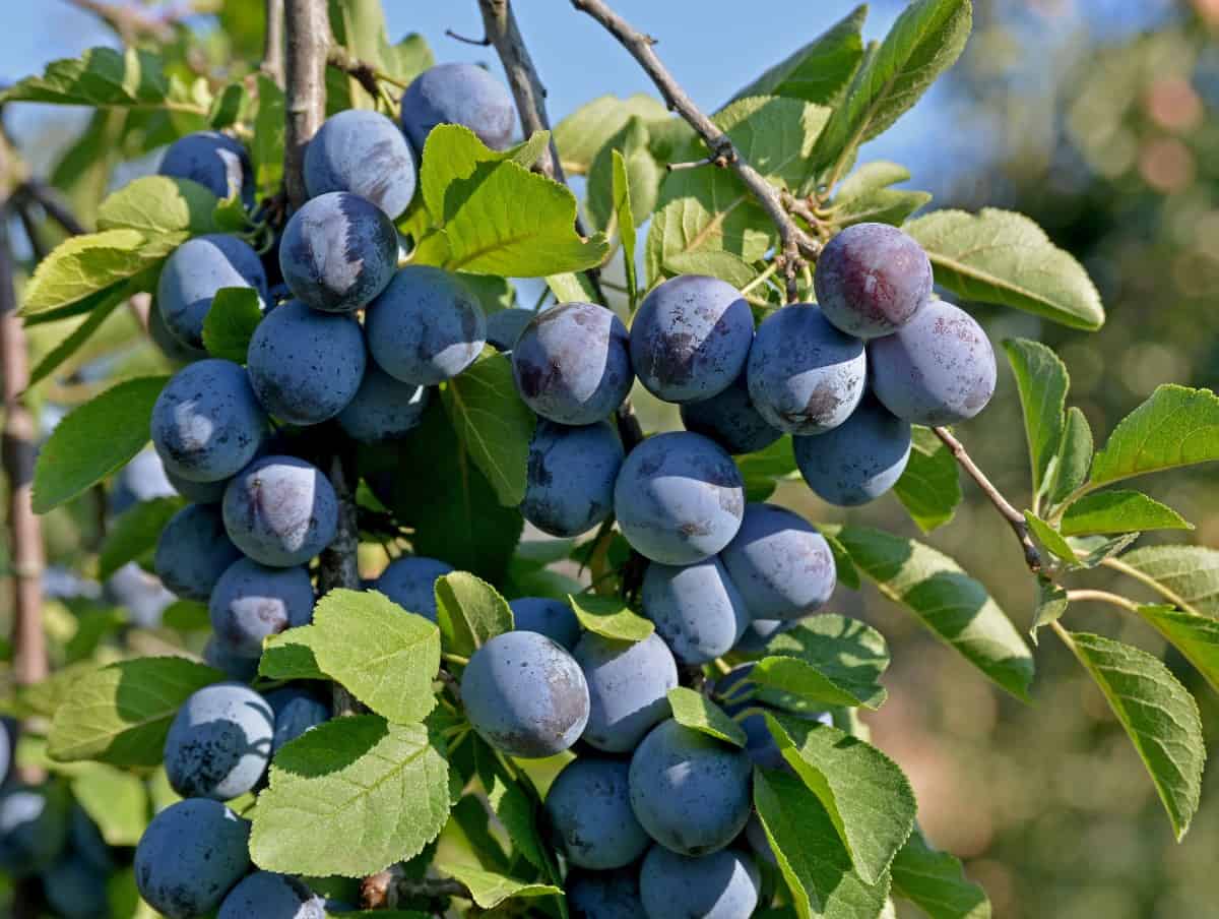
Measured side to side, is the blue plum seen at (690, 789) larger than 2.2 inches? No.
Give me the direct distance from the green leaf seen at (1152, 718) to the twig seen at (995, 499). 2.6 inches.
